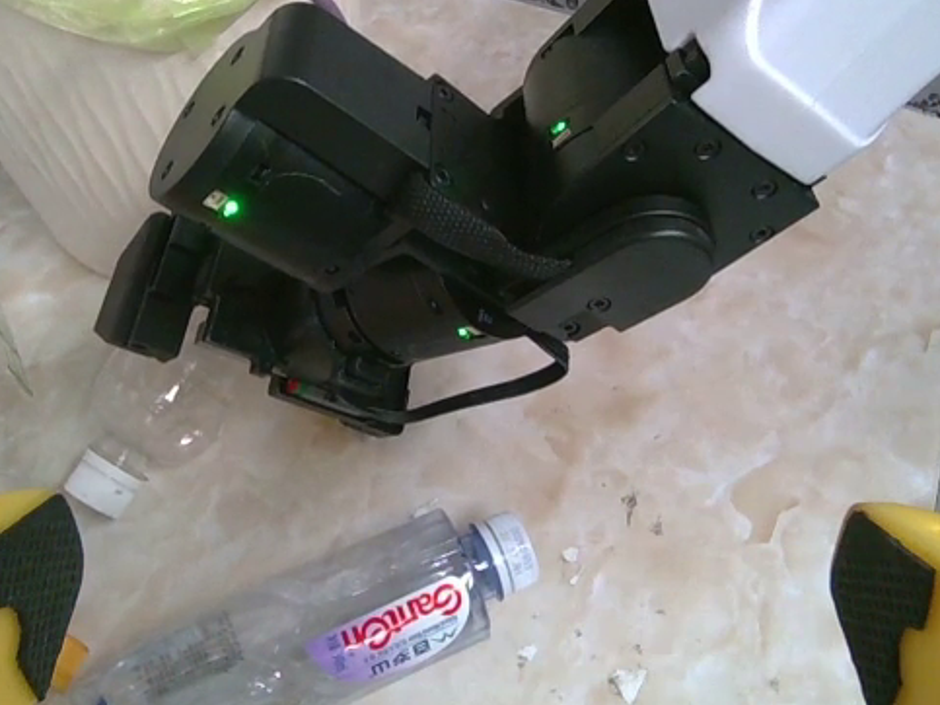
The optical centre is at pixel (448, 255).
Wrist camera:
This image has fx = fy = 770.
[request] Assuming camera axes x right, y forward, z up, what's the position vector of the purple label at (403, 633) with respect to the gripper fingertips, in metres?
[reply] [-0.018, 0.195, -0.109]
